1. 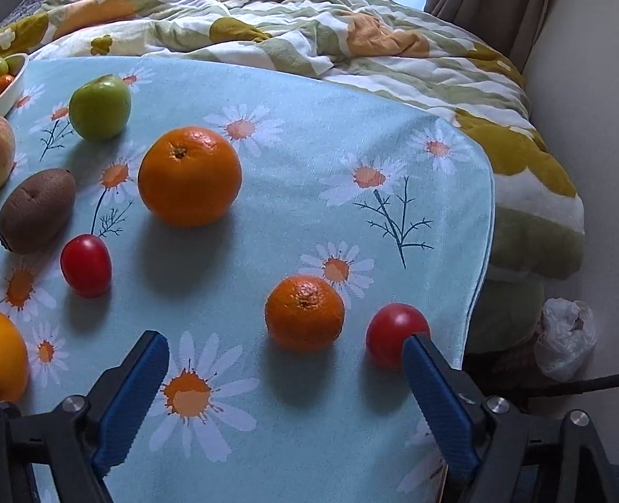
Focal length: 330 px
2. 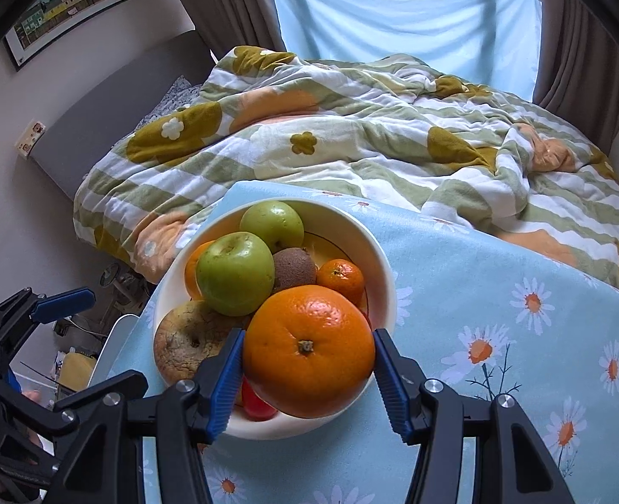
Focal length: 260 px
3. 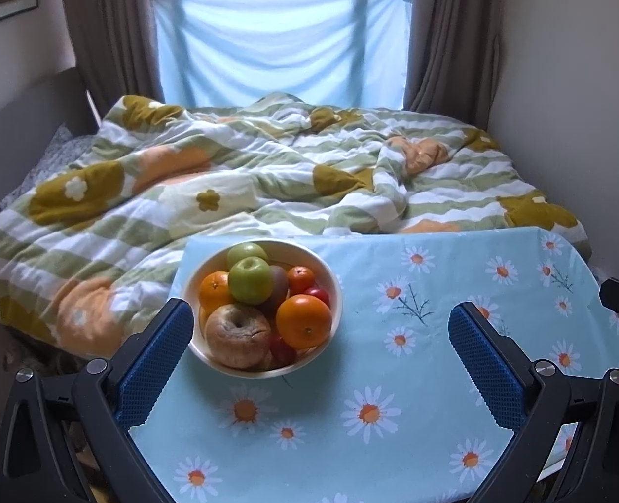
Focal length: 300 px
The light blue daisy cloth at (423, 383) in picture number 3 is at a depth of 313 mm.
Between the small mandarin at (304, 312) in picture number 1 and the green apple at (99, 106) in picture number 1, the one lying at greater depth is the green apple.
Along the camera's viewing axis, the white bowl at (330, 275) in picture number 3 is 381 mm out.
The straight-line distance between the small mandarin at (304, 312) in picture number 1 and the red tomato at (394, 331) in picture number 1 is 43 mm.
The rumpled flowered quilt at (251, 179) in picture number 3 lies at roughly 821 mm from the camera.
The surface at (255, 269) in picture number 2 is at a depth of 149 mm.
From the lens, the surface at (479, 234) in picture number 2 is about 222 mm away.
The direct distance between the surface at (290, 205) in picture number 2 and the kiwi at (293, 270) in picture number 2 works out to 76 mm.
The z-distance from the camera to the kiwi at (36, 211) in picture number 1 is 142 mm.
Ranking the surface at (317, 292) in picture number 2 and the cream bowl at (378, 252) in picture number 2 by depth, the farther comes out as the cream bowl at (378, 252) in picture number 2.
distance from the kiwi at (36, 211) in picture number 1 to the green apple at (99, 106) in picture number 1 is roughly 88 mm
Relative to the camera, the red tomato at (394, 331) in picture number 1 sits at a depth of 143 mm.
